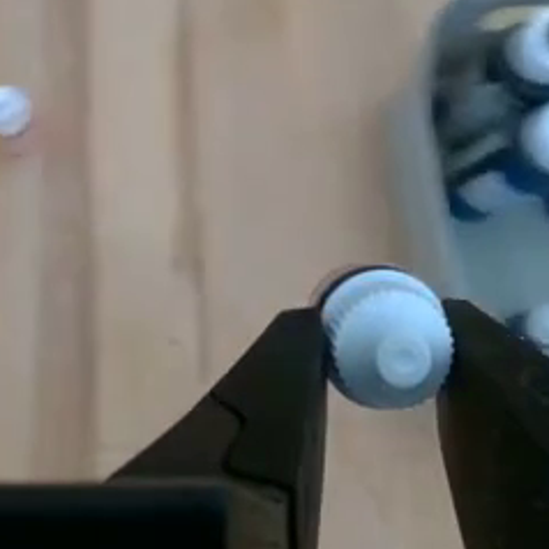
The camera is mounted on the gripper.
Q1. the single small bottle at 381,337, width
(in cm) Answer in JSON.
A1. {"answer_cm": 1.5}

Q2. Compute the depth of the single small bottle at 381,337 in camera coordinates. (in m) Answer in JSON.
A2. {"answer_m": 0.088}

